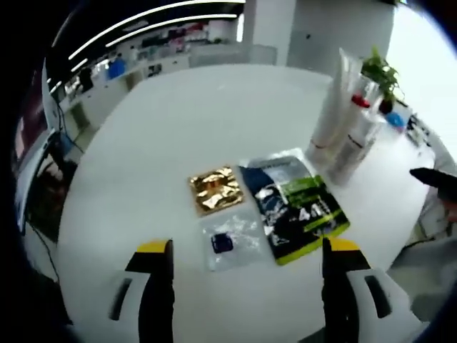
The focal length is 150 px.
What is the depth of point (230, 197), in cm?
19.4
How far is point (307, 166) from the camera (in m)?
0.232
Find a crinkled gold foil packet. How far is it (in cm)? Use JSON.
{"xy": [216, 191], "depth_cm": 19.9}
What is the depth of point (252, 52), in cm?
134.3
